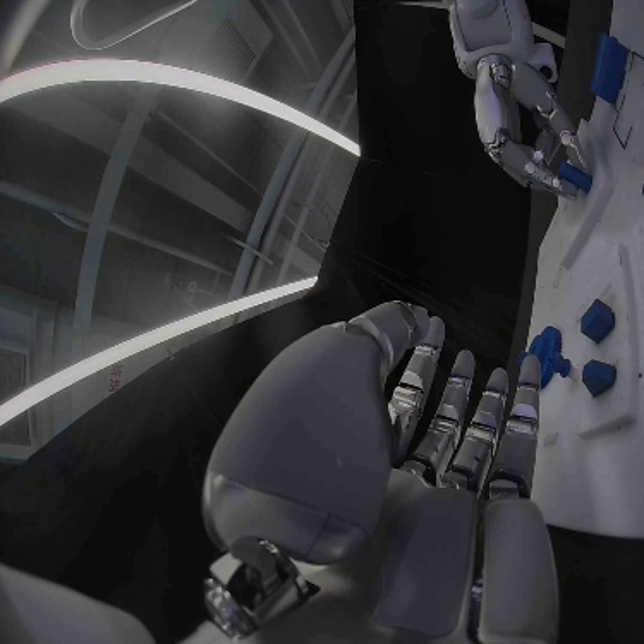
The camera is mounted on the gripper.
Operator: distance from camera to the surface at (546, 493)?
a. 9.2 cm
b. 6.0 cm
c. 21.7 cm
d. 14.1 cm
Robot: a
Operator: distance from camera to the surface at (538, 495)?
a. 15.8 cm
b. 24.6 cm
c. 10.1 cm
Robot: c
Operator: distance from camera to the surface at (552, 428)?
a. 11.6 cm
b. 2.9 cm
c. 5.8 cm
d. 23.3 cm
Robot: a
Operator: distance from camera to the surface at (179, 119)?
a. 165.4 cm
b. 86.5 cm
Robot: a
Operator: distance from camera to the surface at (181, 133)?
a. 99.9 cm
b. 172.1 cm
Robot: b
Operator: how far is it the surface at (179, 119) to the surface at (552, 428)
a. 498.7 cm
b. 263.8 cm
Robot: b
